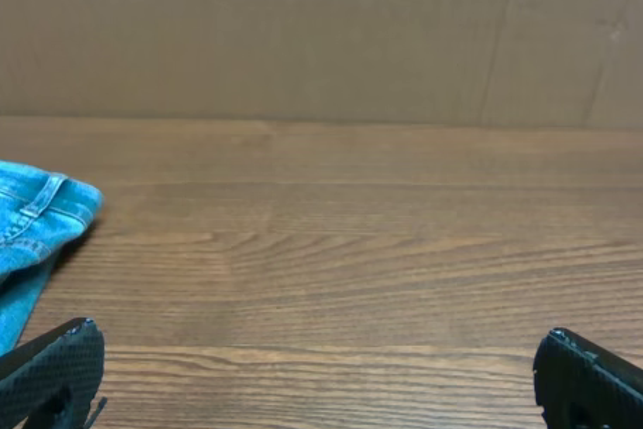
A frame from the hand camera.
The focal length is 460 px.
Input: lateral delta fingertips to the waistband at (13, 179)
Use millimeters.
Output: Left: 248 mm
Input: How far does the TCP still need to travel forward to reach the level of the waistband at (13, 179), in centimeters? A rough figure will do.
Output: 26 cm
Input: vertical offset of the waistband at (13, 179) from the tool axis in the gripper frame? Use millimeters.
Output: Down: 86 mm
